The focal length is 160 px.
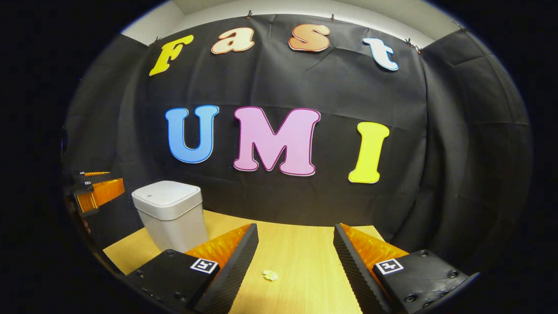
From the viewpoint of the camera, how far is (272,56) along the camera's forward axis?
1.890 ft

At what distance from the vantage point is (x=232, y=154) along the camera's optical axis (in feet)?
2.23

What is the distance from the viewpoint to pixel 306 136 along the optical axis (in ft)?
2.03

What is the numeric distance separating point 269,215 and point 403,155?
0.73 metres

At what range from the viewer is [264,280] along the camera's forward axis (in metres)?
0.36

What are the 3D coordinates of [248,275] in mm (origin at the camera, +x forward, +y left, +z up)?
(371, 110, -427)

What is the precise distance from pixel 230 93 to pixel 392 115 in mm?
722

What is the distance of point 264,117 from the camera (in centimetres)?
62.4

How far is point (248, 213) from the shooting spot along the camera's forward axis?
75.9 centimetres

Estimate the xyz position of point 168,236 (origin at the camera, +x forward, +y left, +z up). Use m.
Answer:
(0.325, 0.327, -0.254)

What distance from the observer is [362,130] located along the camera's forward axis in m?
0.59

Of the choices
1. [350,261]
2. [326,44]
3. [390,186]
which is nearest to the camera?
[350,261]

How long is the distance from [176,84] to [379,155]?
106.9cm

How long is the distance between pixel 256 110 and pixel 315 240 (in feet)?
2.22

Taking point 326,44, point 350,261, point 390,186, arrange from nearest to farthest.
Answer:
point 350,261
point 326,44
point 390,186

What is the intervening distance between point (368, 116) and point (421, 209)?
624 mm

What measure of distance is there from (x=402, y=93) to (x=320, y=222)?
826 mm

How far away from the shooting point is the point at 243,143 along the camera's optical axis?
656mm

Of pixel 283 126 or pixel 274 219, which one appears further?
pixel 274 219

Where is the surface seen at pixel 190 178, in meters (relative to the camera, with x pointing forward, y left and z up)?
(0.736, 0.459, -0.120)

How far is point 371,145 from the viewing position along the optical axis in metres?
0.60

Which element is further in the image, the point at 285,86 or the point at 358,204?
the point at 358,204
